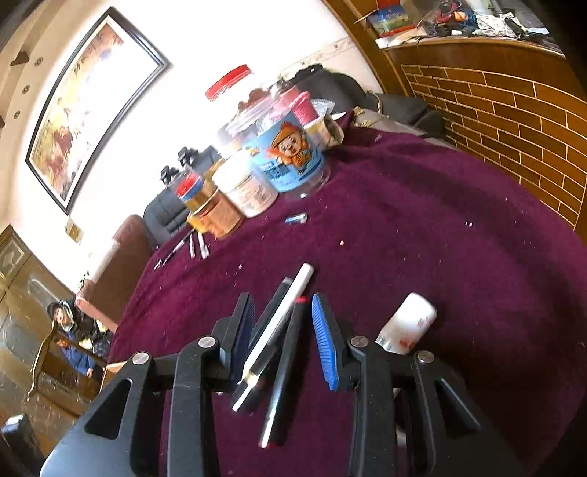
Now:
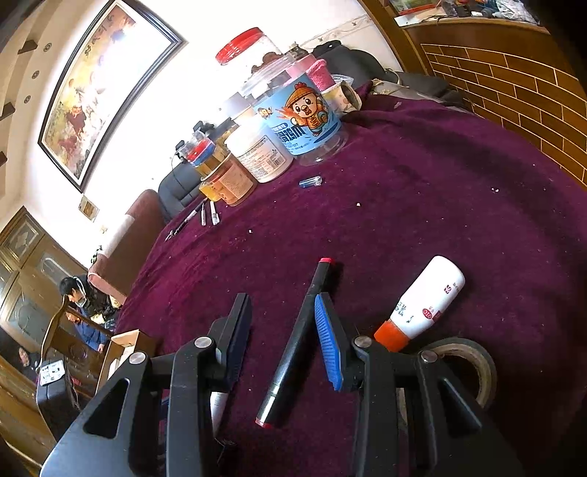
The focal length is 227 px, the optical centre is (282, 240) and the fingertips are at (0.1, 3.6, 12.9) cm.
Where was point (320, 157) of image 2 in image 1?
[304, 193]
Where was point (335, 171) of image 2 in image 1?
[320, 208]
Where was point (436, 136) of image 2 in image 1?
[415, 172]
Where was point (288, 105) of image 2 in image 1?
[275, 145]
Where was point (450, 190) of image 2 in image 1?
[428, 225]
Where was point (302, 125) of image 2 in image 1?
[287, 164]
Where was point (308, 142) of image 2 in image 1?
[293, 180]
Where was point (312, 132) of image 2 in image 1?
[297, 170]
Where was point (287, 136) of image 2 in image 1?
[273, 174]
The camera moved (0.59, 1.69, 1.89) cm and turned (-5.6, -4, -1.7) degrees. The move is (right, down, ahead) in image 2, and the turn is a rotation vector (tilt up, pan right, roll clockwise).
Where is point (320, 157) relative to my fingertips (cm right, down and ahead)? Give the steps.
Match in image 1: (304, 193)
Lens distortion: too large to triangulate
Depth ≈ 31.5 cm
Right of the camera ≈ 5.6 cm
Down from the camera ≈ -12.3 cm
From the fingertips = (right, down, depth) − fingertips = (5.6, -12.3, 31.5) − (0.1, 3.6, 12.9) = (5.5, -15.9, 18.6) cm
If I closed now, would that point be between the fingertips? no
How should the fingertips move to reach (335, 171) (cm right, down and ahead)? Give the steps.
Match in image 1: (320, 208)
Lens distortion: too large to triangulate
Depth ≈ 28.0 cm
Right of the camera ≈ 7.0 cm
Down from the camera ≈ -9.1 cm
From the fingertips = (right, down, depth) − fingertips = (7.0, -9.1, 28.0) − (0.1, 3.6, 12.9) = (6.9, -12.7, 15.1) cm
If I closed now, would that point be between the fingertips? no
